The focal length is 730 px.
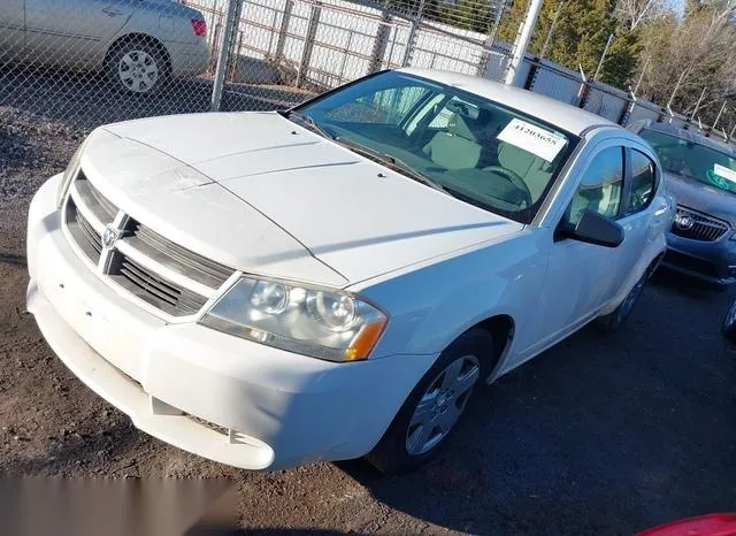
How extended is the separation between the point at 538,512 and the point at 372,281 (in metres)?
1.50

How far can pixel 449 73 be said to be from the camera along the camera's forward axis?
15.2 ft

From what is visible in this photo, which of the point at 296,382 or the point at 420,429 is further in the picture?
the point at 420,429

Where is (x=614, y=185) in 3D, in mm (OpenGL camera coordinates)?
(1485, 495, -4387)

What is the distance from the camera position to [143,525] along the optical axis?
267 cm

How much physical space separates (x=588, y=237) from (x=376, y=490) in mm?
1549

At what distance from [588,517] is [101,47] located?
22.1ft

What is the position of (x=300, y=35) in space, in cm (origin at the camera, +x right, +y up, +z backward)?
(-129, 446, -1395)

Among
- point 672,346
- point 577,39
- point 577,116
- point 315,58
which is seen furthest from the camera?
point 577,39

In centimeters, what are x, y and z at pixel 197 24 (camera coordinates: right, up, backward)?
(-198, 282, -845)

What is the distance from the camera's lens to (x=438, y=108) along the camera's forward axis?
13.8 feet

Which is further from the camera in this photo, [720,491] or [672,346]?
[672,346]

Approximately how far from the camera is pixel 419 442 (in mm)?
3170

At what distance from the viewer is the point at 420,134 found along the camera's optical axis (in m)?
4.05

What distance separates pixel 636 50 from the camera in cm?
4859

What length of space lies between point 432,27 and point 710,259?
6.24 metres

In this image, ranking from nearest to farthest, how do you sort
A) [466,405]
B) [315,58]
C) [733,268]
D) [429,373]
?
1. [429,373]
2. [466,405]
3. [733,268]
4. [315,58]

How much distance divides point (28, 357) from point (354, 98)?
2.31 meters

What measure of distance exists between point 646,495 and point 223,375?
240cm

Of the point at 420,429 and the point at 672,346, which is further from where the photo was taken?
the point at 672,346

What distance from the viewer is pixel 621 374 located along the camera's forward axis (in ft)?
16.7

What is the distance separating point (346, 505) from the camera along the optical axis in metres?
2.98

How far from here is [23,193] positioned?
16.9 feet
